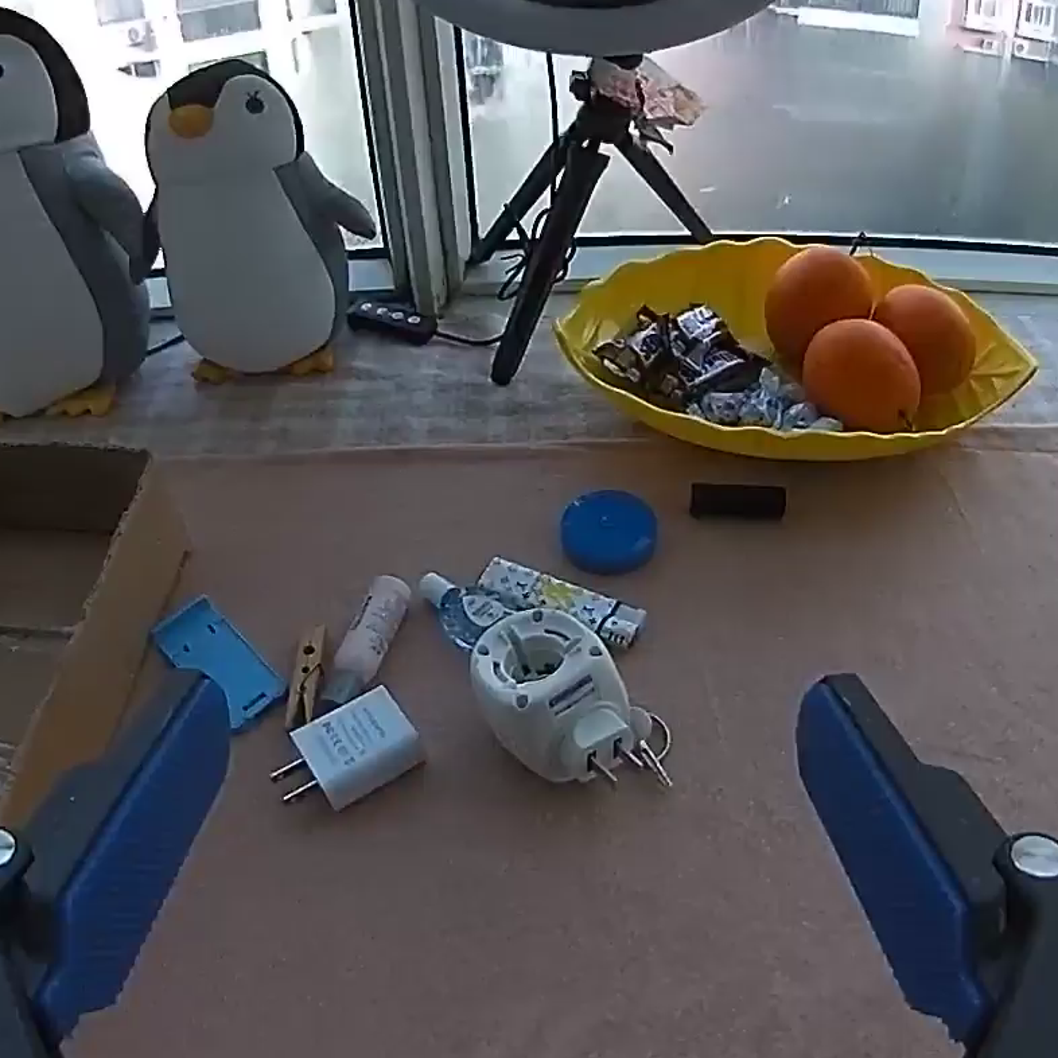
> Against the blue lid, is the white adapter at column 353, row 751 positioned right or left in this shot?
left
> As seen in the frame, should the white adapter be carried up or down to reach the blue lid?
up
> Hey, can you tell me if the blue lid is narrower than 2 cm? (Y/N)
N
